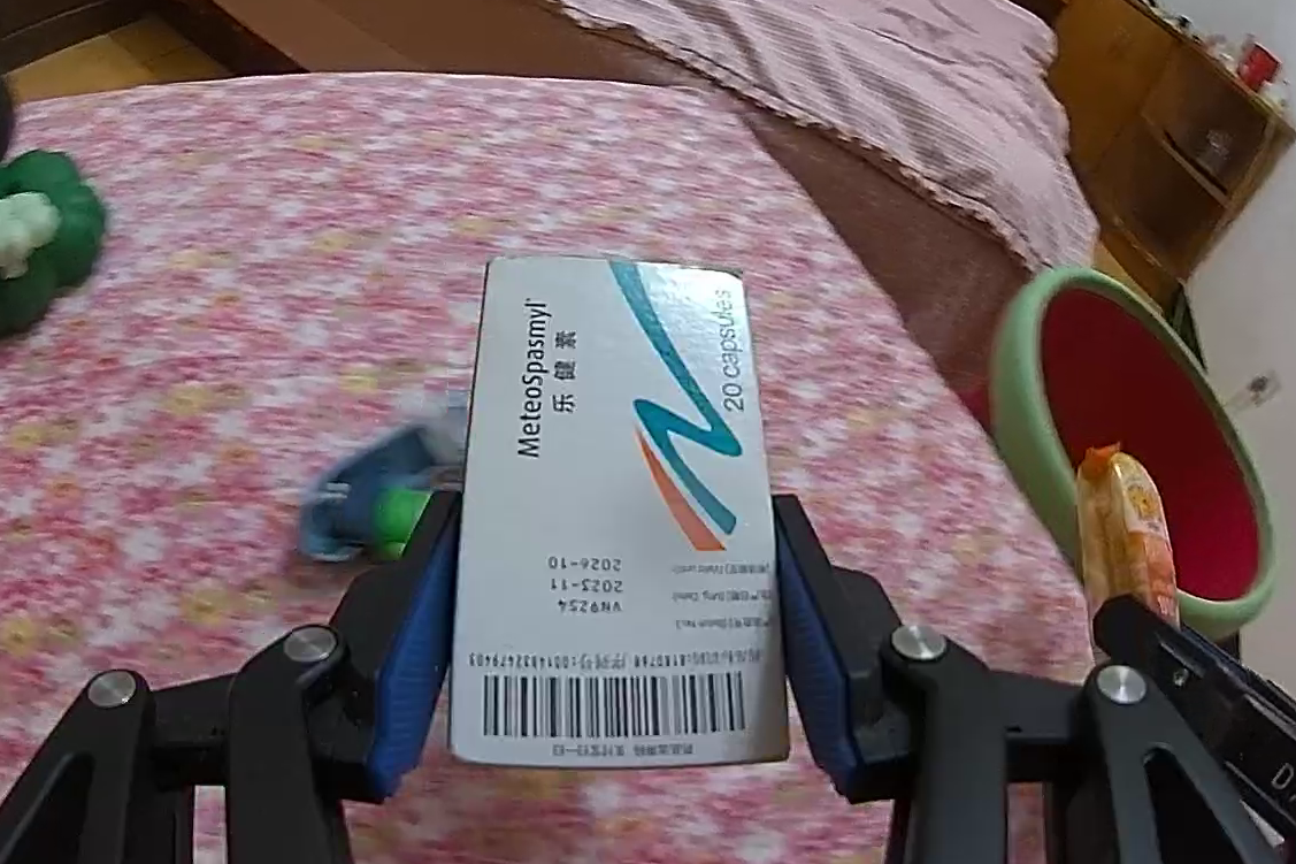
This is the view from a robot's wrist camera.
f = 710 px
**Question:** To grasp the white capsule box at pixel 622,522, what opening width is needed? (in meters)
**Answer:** 0.048 meters

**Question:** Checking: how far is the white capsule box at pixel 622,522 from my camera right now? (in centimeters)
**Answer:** 10.2 centimeters

